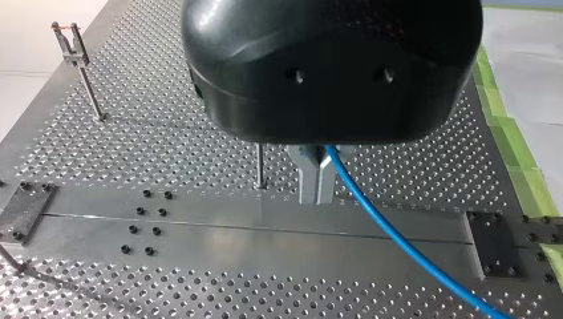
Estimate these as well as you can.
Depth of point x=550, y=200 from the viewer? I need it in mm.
592

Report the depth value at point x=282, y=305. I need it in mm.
472

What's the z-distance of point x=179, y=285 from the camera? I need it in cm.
48

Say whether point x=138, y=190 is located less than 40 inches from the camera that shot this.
Yes.

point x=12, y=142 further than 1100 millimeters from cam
No.

